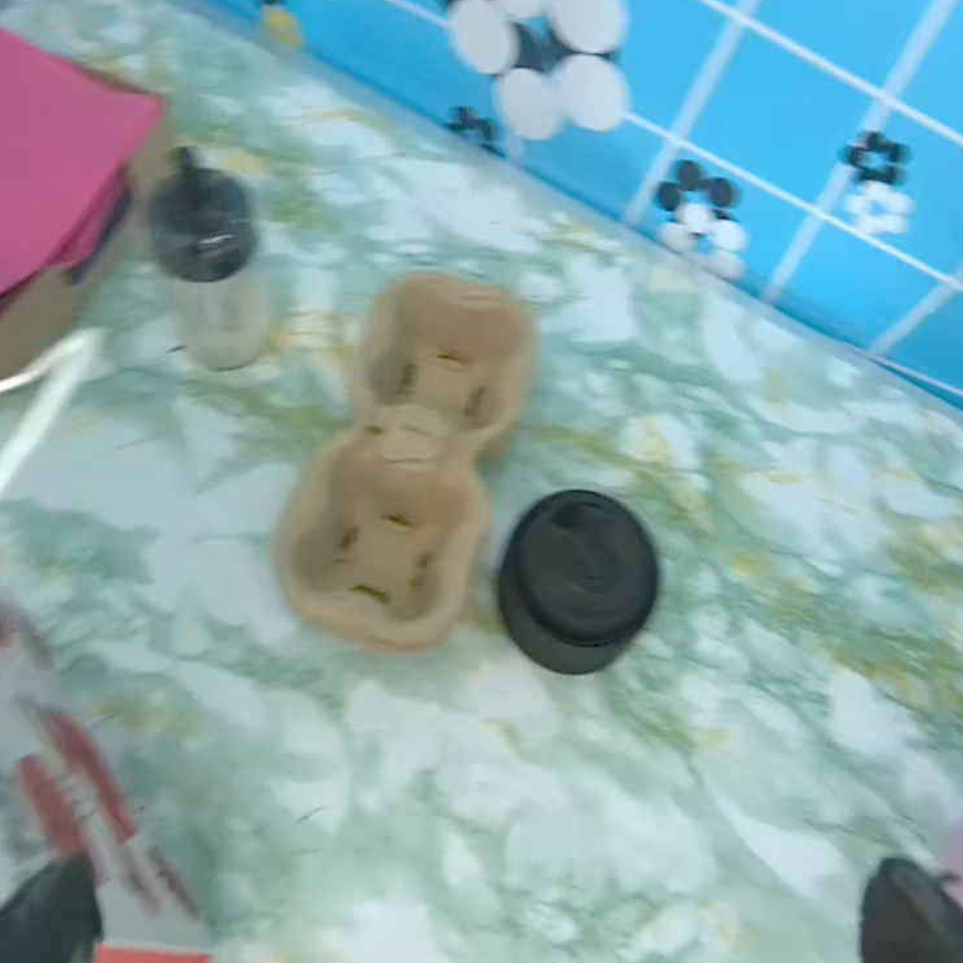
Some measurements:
Question: How wide must the gripper open to fit around the black lid seen at (576, 583) in centimetres? Round it. Write numbers in words.
Answer: Eight centimetres.

Question: Distance of the black lid seen at (576, 583) relative to the brown cup carrier seen at (384, 523) in centimetres? Round it. Write numbers in words.
Answer: Twelve centimetres.

Question: Find the depth of the brown cup carrier seen at (384, 523). (Unit: centimetres) Round it. Write numbers in words.
Answer: Fifty-one centimetres.

